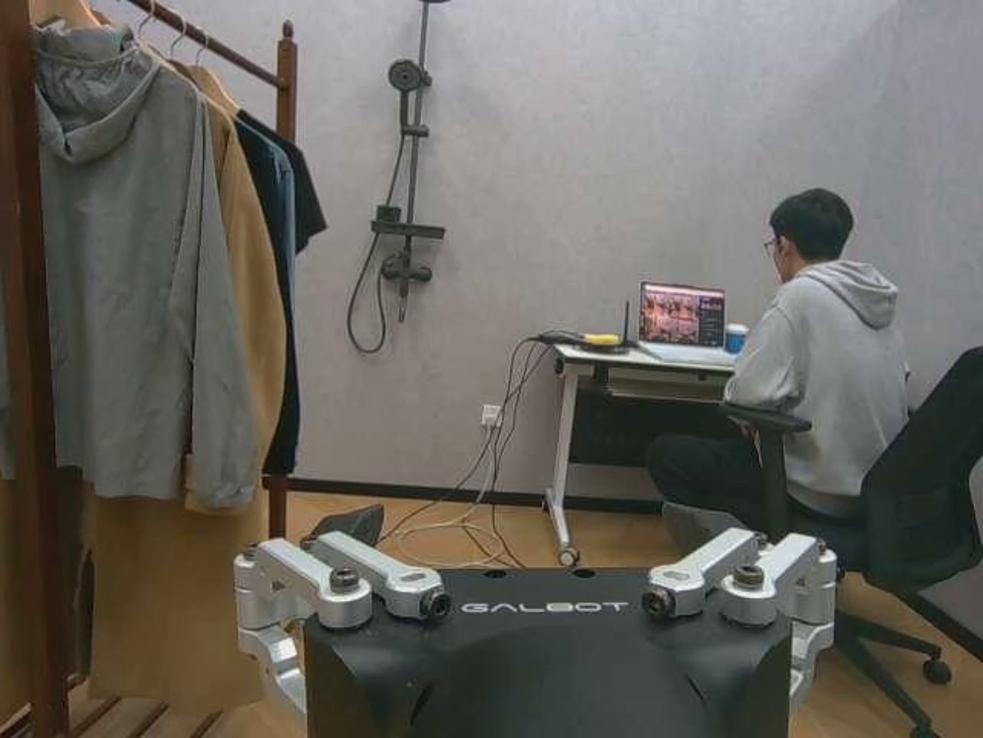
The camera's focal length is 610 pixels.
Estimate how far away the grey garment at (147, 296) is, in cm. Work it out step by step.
Actual size ≈ 66.3 cm
Edge pixels: (133, 37), (159, 497)
Apparent size = √((159 − 133)² + (497 − 37)²) = 461 px
Depth = focal length × actual size ÷ apparent size = 610 × 66.3 ÷ 461 = 87.7 cm
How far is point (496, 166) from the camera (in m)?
2.356
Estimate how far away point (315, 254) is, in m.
2.372
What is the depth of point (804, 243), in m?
1.627
